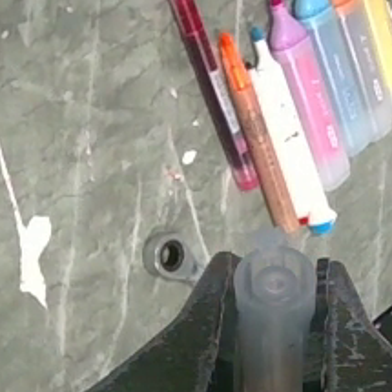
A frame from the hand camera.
Seen from the camera, the spot at pixel 307,164 lies at a depth of 39 cm.
The distance separating the spot at pixel 39,232 and the spot at pixel 387,243 is roughly 23 cm.
The real-world distance between the spot at pixel 260,177 and the spot at pixel 228,91 is approximately 5 cm.
From the lens, the spot at pixel 192,60 is about 35 cm away.
